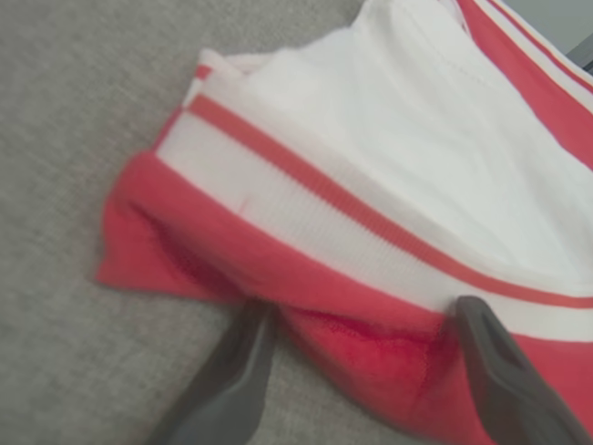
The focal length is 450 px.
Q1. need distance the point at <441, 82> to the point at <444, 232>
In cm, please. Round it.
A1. roughly 6 centimeters

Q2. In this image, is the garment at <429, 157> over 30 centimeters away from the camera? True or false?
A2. false

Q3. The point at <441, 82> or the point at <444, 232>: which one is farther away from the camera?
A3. the point at <441, 82>

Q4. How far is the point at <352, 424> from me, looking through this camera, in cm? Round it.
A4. roughly 9 centimeters

